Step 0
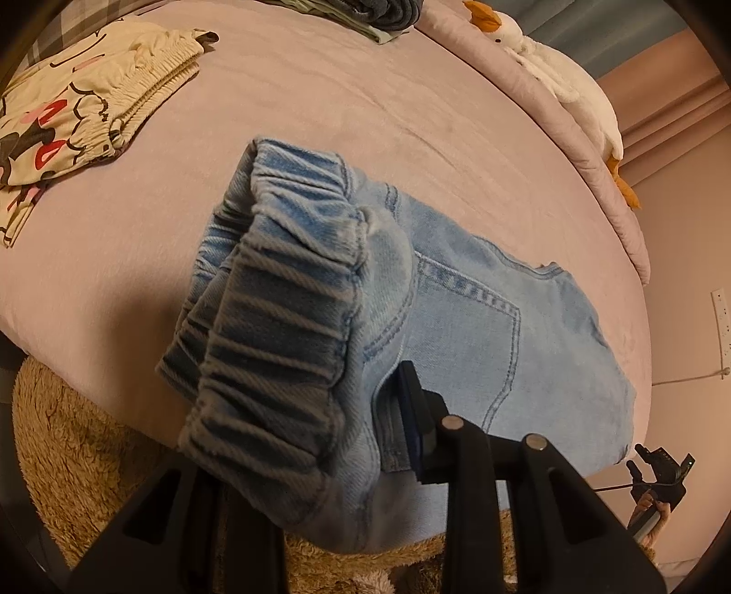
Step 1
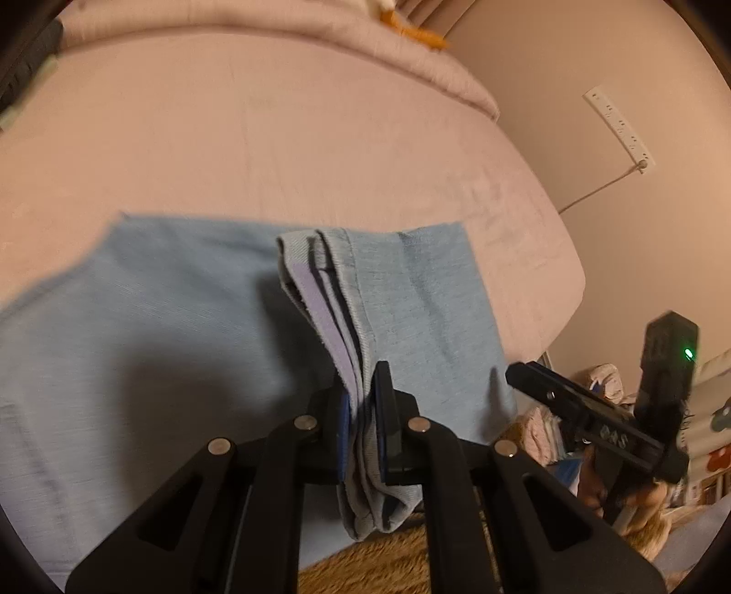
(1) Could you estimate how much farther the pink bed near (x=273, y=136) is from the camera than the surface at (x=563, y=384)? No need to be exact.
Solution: Approx. 34 mm
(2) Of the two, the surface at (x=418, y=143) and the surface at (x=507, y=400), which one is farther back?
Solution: The surface at (x=418, y=143)
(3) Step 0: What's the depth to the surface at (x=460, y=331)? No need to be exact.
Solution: Approx. 159 mm
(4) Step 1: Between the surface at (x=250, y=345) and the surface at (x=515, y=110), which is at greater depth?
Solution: The surface at (x=515, y=110)
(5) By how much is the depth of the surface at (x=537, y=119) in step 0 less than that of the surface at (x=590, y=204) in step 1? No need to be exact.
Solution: 351 mm
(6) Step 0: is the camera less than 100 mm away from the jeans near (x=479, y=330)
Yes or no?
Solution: No
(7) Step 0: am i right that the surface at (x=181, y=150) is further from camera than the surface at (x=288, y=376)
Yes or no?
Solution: Yes
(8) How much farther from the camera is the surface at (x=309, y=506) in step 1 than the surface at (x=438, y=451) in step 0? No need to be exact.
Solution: 49 mm
